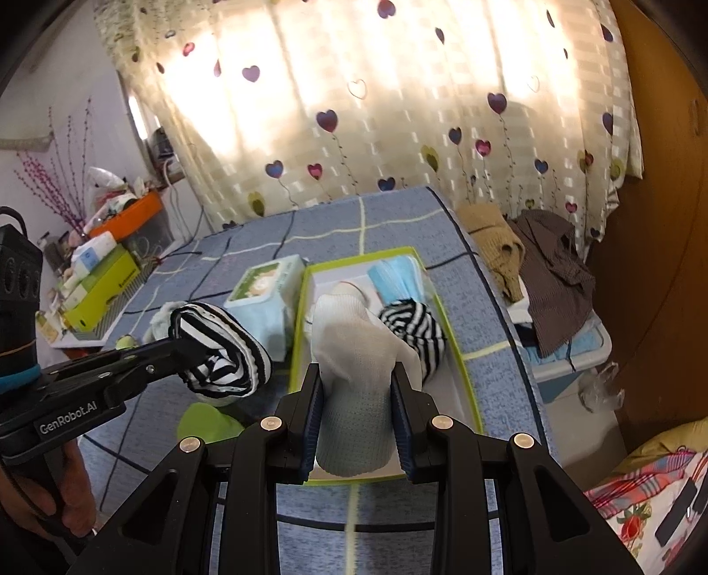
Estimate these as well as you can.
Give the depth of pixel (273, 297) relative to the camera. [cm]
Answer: 28.8 centimetres or so.
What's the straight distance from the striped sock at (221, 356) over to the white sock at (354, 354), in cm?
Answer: It comes to 8.9 centimetres.
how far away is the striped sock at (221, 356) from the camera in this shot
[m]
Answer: Roughly 0.145 metres from the viewpoint.
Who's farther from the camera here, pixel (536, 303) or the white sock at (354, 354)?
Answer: Pixel (536, 303) is more distant.
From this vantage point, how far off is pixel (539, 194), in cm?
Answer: It's about 66.5 centimetres away.
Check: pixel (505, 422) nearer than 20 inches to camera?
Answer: yes
